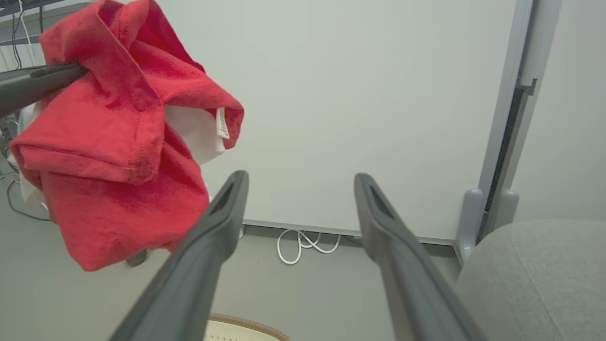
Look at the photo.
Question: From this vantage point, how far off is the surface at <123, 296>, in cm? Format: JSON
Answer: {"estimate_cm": 72.9}

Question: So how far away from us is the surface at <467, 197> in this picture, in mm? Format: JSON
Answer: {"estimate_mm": 668}

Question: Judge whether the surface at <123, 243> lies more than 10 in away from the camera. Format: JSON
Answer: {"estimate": false}

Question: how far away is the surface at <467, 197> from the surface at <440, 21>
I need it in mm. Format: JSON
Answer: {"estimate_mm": 418}

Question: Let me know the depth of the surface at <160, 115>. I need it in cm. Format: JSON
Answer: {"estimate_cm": 15.2}

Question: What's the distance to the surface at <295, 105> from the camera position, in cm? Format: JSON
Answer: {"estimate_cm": 67.5}

